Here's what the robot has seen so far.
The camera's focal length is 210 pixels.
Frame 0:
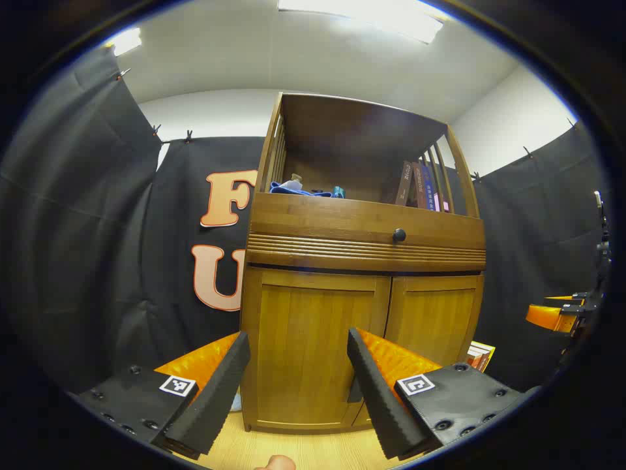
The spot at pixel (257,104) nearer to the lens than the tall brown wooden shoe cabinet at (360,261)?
no
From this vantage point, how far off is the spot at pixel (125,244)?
The spot at pixel (125,244) sits 618 millimetres from the camera.
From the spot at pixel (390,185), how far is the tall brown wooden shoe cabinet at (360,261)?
The actual distance between the spot at pixel (390,185) and the tall brown wooden shoe cabinet at (360,261) is close to 518 millimetres.
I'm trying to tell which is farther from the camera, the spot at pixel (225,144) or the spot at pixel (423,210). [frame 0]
Of the two, the spot at pixel (225,144) and the spot at pixel (423,210), the farther is the spot at pixel (225,144).
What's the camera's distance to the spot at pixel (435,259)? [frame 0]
The distance between the camera and the spot at pixel (435,259) comes out to 374 millimetres.
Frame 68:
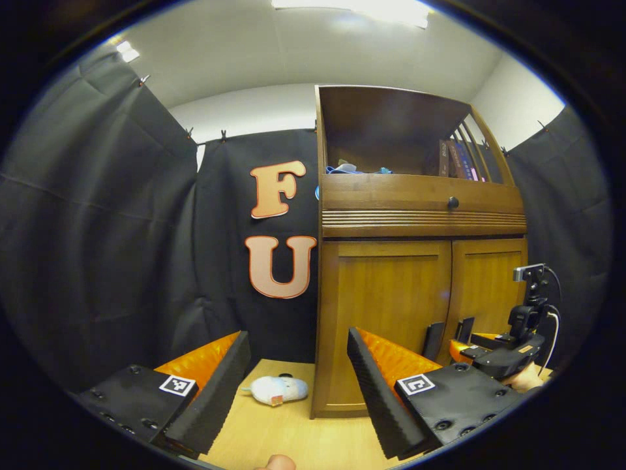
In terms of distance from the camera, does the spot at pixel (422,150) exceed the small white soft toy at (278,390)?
yes
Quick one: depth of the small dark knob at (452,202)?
The small dark knob at (452,202) sits 359 millimetres from the camera.
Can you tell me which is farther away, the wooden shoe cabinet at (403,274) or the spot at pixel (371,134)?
Of the wooden shoe cabinet at (403,274) and the spot at pixel (371,134), the more remote from the camera is the spot at pixel (371,134).
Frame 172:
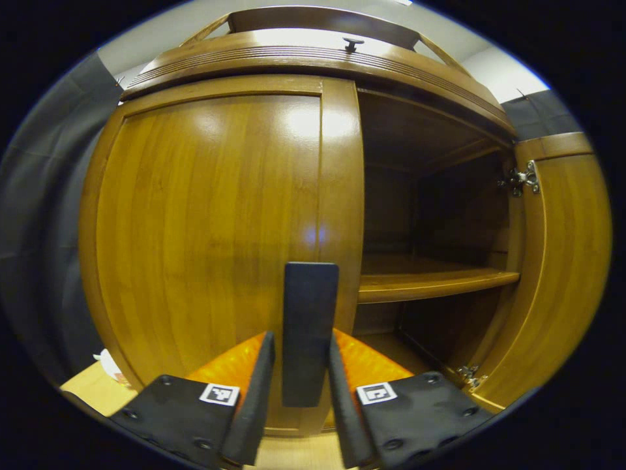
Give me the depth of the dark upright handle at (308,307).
The estimated depth of the dark upright handle at (308,307) from the camera is 120 millimetres.
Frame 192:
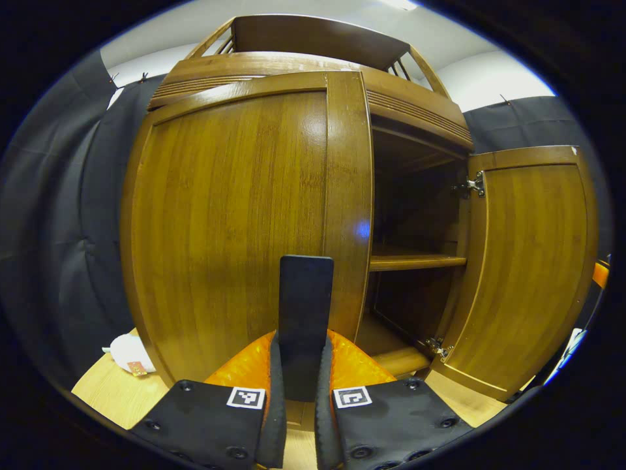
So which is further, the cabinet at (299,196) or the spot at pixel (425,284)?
Looking at the cabinet at (299,196) and the spot at pixel (425,284), the one further back is the spot at pixel (425,284).
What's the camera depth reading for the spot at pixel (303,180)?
The distance between the lens and the spot at pixel (303,180) is 158 millimetres.
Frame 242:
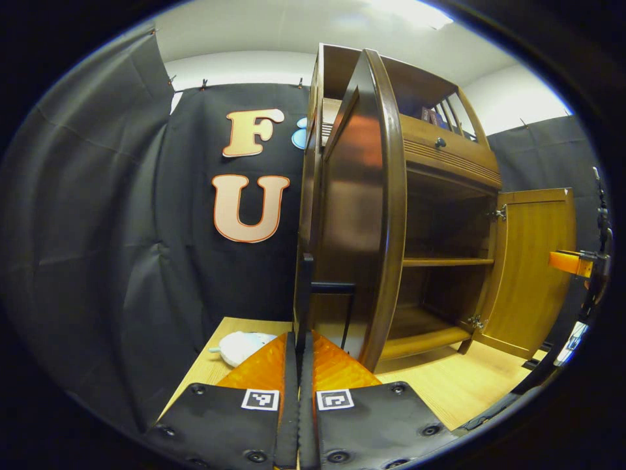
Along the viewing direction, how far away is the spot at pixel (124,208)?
The camera sees the spot at pixel (124,208) at a depth of 507 millimetres.
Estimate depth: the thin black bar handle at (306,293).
Along the camera's viewing axis, the thin black bar handle at (306,293) is 119 millimetres out.
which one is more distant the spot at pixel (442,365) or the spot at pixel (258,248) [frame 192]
Of the two, the spot at pixel (442,365) and the spot at pixel (258,248), the farther is the spot at pixel (442,365).
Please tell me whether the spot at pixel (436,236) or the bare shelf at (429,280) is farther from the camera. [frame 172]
Of the spot at pixel (436,236) and the bare shelf at (429,280), the more distant from the viewpoint is the spot at pixel (436,236).
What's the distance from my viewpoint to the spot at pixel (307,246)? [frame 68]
The spot at pixel (307,246) appears at a camera distance of 866 millimetres.
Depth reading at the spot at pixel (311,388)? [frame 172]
The range from the camera to the spot at pixel (311,388) is 115 millimetres.
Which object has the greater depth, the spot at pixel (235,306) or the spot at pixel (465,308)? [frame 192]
Of the spot at pixel (235,306) and the spot at pixel (465,308), the camera is farther from the spot at pixel (465,308).
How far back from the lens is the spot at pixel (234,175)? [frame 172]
The estimated depth of the spot at pixel (234,175) from the camera is 141 millimetres.
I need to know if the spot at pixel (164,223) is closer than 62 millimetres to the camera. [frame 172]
no
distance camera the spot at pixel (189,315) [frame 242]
The range from the camera to the spot at pixel (189,315) is 773 millimetres.
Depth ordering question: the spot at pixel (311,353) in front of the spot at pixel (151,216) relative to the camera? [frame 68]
no
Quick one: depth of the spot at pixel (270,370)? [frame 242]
The depth of the spot at pixel (270,370) is 84 millimetres.
